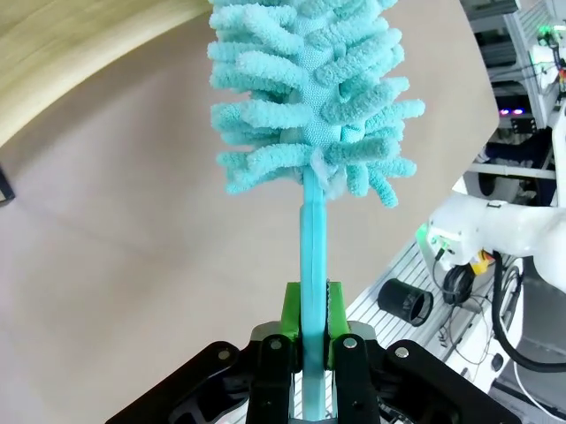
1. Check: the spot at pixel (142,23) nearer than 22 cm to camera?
Yes.
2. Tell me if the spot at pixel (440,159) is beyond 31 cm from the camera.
Yes.
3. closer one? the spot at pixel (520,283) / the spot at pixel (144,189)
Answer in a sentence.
Out of the spot at pixel (520,283) and the spot at pixel (144,189), closest to the camera is the spot at pixel (144,189).
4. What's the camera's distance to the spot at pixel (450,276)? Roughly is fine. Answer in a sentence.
From the lens, the spot at pixel (450,276) is about 80 cm away.
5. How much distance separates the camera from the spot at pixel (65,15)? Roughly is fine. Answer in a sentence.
The spot at pixel (65,15) lies at roughly 11 cm from the camera.
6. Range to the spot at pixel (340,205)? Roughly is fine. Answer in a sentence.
The range from the camera to the spot at pixel (340,205) is 41 cm.
